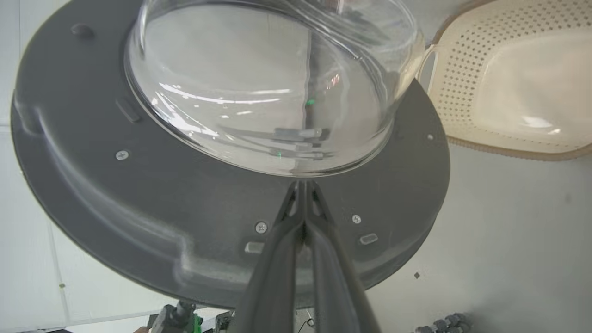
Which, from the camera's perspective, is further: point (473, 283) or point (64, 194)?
point (473, 283)

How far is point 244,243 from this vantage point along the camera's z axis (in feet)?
0.391

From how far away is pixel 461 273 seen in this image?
470 millimetres

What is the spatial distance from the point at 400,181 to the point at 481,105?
0.368 meters

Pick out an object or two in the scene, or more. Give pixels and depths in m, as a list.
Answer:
- basket (508, 92): 0.389 m

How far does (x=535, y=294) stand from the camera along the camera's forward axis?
1.122ft

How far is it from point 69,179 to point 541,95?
1.990 ft

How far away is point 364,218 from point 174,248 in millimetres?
116

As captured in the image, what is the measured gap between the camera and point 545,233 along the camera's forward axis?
34.4cm

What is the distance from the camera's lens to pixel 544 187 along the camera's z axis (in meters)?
0.350

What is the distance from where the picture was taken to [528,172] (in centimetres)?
37.3

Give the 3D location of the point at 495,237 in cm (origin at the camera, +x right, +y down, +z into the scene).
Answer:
(38.1, 10.2, 41.8)

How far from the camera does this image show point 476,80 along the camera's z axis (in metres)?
0.383

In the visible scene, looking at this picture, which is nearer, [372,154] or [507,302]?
[372,154]

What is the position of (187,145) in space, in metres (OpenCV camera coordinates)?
(-0.069, -0.025, 0.144)

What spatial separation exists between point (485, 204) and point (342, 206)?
457mm

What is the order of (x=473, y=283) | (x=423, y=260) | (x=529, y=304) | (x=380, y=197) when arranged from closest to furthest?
1. (x=380, y=197)
2. (x=529, y=304)
3. (x=473, y=283)
4. (x=423, y=260)

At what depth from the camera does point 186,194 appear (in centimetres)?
12.6
